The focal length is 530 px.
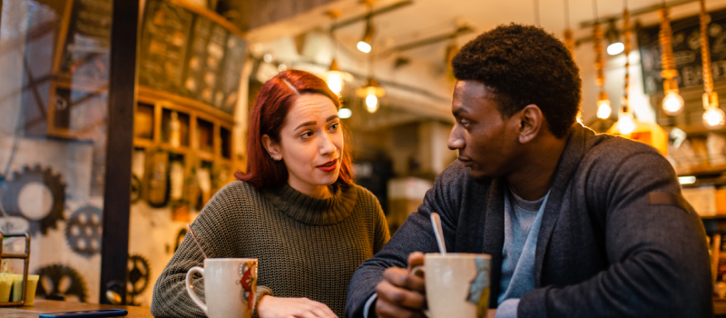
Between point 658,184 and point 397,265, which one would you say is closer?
point 658,184

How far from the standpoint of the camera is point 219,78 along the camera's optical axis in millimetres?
4270

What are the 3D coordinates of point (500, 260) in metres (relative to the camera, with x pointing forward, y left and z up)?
(1.13, -0.30, -0.22)

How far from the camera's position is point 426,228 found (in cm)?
124

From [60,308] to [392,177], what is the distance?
7900 mm

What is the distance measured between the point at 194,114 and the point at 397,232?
3046 millimetres

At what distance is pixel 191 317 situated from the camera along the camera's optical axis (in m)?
1.19

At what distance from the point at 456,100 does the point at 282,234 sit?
0.68 metres

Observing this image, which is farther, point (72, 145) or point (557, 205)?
point (72, 145)

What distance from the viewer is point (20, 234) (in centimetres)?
158

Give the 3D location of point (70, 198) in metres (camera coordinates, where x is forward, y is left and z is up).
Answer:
(2.55, 1.41, -0.19)

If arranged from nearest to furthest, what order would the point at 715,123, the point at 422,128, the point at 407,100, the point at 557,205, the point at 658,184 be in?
1. the point at 658,184
2. the point at 557,205
3. the point at 715,123
4. the point at 407,100
5. the point at 422,128

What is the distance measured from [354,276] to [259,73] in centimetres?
418

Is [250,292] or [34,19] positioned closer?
[250,292]

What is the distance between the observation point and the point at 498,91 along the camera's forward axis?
3.42 ft

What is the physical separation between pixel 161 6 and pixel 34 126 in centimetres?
156

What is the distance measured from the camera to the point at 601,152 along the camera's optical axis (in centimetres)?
103

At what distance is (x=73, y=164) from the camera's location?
2574 millimetres

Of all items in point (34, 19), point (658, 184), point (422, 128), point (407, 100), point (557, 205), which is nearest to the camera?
point (658, 184)

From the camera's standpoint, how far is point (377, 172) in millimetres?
8875

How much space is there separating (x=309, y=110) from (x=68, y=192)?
5.51 ft

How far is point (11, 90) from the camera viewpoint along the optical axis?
2.31m

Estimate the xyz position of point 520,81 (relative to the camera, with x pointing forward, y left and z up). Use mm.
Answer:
(1030, -307, 151)
